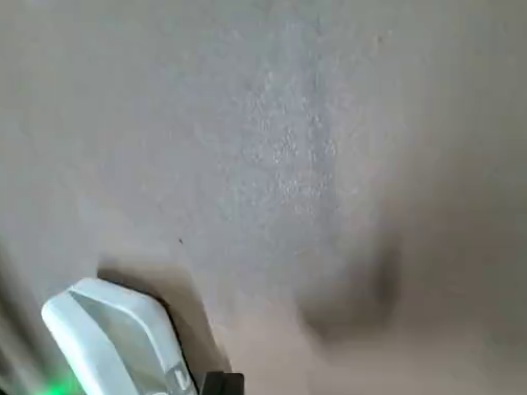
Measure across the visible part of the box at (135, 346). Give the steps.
Actual size: about 5.8 cm
Edge pixels: (77, 380), (171, 326)
Size in the image = sqrt((171 - 77)^2 + (380 - 326)^2) = 108 px
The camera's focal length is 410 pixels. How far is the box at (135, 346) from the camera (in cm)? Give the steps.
Depth = focal length * actual size / size in the image = 410 * 5.8 / 108 = 22.0 cm
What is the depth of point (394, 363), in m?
0.14
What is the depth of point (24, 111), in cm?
19.6
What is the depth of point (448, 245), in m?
0.11
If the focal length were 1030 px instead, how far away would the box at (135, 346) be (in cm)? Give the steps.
Depth = focal length * actual size / size in the image = 1030 * 5.8 / 108 = 55.3 cm
